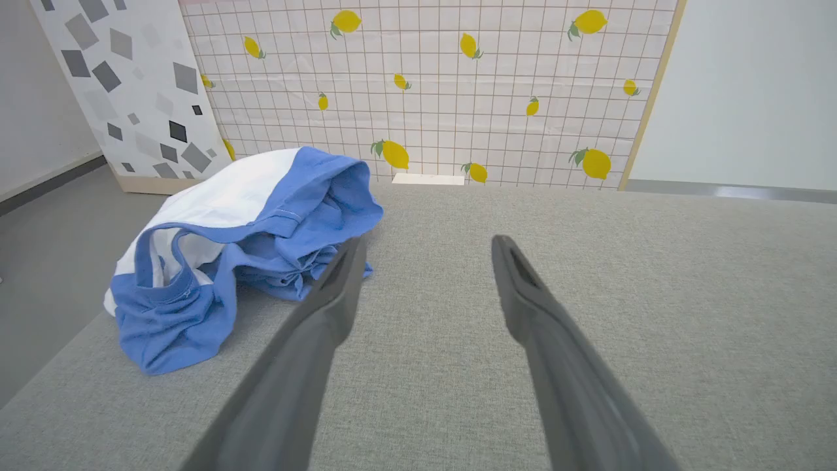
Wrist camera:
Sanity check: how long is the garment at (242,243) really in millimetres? 258 mm
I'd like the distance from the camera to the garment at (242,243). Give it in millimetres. 287 mm
